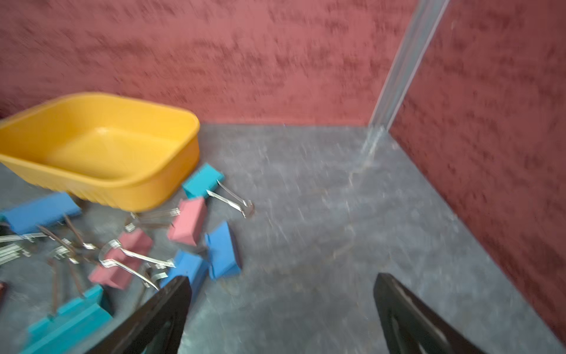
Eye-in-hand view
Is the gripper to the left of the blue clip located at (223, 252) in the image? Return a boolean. False
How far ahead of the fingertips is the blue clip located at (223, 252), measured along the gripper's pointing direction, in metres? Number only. 0.102
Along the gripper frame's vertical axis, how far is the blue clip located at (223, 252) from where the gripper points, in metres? down 0.085
